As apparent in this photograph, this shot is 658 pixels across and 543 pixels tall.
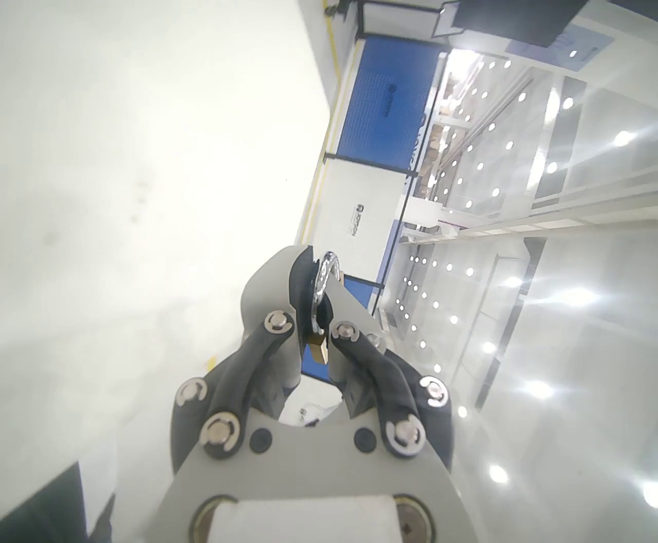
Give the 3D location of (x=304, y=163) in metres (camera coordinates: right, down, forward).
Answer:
(-0.037, -0.266, 0.601)

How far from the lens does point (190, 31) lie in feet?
0.66

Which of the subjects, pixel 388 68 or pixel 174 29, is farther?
pixel 388 68

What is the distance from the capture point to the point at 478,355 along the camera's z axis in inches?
175.33

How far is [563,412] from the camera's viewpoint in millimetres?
2852

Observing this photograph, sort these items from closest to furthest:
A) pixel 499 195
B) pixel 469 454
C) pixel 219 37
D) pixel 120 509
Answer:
pixel 219 37 → pixel 120 509 → pixel 469 454 → pixel 499 195

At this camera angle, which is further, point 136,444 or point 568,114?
point 568,114

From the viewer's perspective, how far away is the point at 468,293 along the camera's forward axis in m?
5.25

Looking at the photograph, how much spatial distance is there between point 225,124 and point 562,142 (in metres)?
5.02

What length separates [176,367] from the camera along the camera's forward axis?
13.97 inches

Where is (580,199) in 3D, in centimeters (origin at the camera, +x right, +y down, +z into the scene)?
(423.7, -117.6, 368.9)

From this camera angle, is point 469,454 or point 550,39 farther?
point 469,454

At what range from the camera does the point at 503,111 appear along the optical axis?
4.63 metres

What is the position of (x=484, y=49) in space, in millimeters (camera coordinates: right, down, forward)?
(1893, -2543, 2587)

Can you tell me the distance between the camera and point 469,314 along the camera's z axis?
5.05 m

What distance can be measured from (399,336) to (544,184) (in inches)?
202.96

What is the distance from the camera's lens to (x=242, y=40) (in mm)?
267

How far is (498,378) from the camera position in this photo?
3.91 metres

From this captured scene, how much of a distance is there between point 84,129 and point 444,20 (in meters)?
3.14

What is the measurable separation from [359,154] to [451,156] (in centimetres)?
433.6

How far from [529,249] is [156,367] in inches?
210.51

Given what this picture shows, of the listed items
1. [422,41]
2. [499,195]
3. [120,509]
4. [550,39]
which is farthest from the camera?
[499,195]

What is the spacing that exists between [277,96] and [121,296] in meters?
0.36
